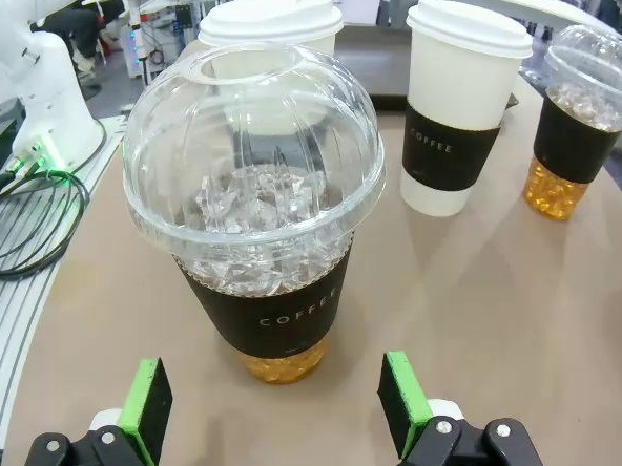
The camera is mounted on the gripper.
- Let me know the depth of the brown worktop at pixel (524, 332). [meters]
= 0.233
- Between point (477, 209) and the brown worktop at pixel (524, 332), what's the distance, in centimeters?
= 12.6
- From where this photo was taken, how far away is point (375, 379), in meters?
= 0.216
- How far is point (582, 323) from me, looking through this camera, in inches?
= 9.2
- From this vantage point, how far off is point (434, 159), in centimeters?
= 27.0
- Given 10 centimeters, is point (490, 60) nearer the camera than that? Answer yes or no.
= no
